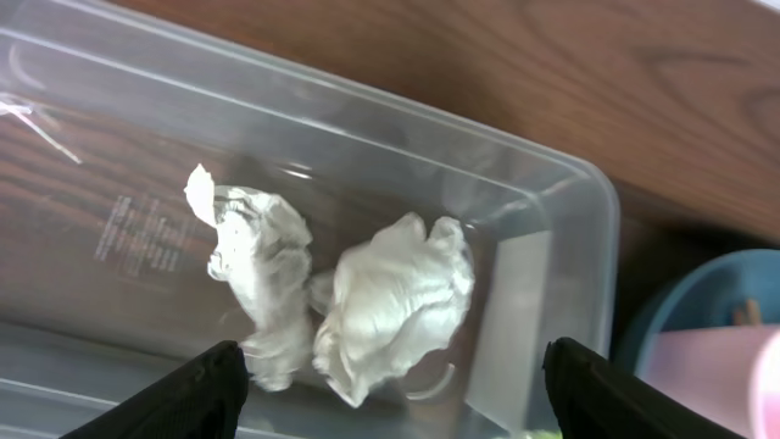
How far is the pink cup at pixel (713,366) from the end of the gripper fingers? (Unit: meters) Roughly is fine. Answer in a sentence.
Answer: The separation between the fingertips and the pink cup at pixel (713,366) measures 0.17 m.
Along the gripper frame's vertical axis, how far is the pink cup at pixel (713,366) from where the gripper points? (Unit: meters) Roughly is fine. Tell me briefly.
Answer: It's 0.07 m down.
